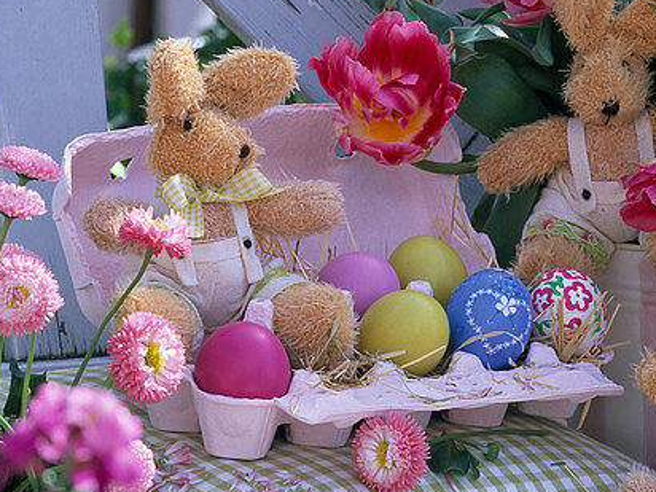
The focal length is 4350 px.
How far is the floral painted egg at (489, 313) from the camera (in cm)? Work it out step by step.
Opposite edges: (489, 268), (489, 369)
Physical size ≈ 5.0 cm
Size in pixels = 369 − 268 = 101 px
Distance from the camera = focal length × physical size / size in pixels = 4350 × 5.0 / 101 = 215.3 cm
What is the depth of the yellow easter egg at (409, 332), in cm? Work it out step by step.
Opposite edges: (358, 332), (450, 332)
Physical size ≈ 4.5 cm
Size in pixels = 450 − 358 = 92 px
Distance from the camera = focal length × physical size / size in pixels = 4350 × 4.5 / 92 = 212.8 cm
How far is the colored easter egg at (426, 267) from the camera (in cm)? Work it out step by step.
Opposite edges: (397, 246), (456, 287)
Physical size ≈ 3.6 cm
Size in pixels = √((456 − 397)² + (287 − 246)²) = 72 px
Distance from the camera = focal length × physical size / size in pixels = 4350 × 3.6 / 72 = 217.5 cm
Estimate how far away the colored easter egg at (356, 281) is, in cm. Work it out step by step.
Opposite edges: (336, 256), (380, 298)
Physical size ≈ 3.0 cm
Size in pixels = √((380 − 336)² + (298 − 256)²) = 61 px
Distance from the camera = focal length × physical size / size in pixels = 4350 × 3.0 / 61 = 213.9 cm
